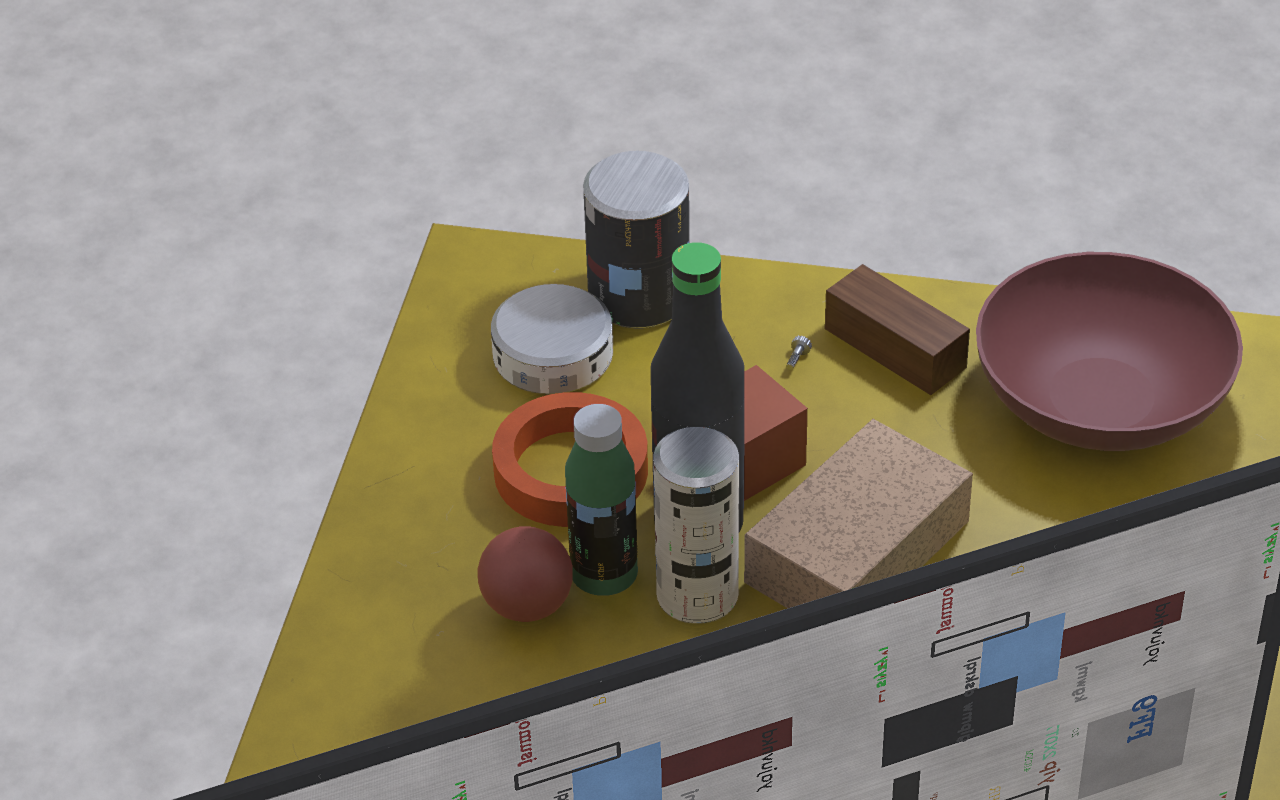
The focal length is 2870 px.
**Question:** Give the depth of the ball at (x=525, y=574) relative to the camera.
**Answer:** 182 cm

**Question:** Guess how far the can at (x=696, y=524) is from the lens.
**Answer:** 179 cm

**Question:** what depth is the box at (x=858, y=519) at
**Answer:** 185 cm

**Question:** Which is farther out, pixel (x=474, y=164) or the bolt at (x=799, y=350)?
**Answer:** pixel (x=474, y=164)

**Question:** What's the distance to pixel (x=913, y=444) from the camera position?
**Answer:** 190 cm

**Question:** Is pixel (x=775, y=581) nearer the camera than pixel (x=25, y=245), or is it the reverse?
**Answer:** pixel (x=775, y=581)

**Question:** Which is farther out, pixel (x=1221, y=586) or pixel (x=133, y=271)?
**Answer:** pixel (x=133, y=271)

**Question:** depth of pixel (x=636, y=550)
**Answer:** 187 cm

